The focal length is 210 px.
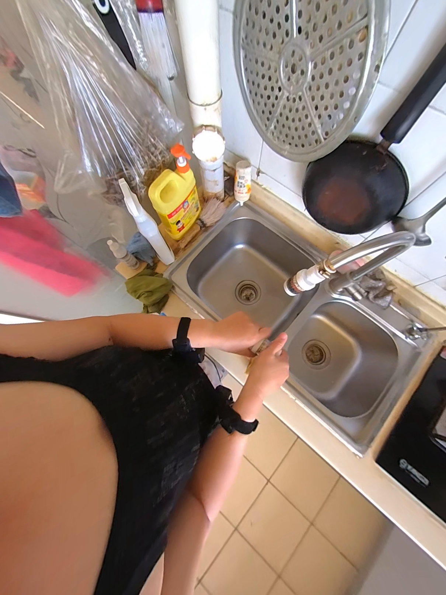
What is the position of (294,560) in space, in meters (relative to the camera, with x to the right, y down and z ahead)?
(0.394, 1.455, 1.145)

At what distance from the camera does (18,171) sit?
1391 mm

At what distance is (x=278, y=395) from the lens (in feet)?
1.93

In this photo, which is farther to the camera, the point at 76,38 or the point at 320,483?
the point at 320,483

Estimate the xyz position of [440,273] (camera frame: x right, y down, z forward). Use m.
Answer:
(0.558, -0.061, 0.530)

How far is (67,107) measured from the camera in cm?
39.4

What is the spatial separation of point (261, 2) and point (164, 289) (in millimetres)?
606

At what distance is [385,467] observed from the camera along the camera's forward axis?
53.5 cm

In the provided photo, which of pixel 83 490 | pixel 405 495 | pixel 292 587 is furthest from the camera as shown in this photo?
pixel 292 587

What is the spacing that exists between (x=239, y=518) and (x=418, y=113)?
70.79 inches

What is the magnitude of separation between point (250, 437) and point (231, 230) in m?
1.29

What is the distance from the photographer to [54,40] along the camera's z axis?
335 mm

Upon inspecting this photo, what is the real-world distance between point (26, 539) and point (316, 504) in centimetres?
159.3

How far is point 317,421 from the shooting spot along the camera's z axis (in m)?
0.56

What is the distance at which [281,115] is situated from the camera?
0.47m

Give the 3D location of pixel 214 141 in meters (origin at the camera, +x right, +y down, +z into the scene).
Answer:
(-0.020, -0.376, 0.500)

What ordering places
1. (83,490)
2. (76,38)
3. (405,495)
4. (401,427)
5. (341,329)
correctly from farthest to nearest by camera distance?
(341,329), (401,427), (405,495), (76,38), (83,490)

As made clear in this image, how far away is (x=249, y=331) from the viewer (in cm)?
41.7

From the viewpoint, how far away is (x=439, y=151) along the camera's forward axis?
36.5 centimetres

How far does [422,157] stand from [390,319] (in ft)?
1.42

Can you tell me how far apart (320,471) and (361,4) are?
166.2cm

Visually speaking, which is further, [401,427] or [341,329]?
[341,329]

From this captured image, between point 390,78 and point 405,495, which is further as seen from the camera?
point 405,495
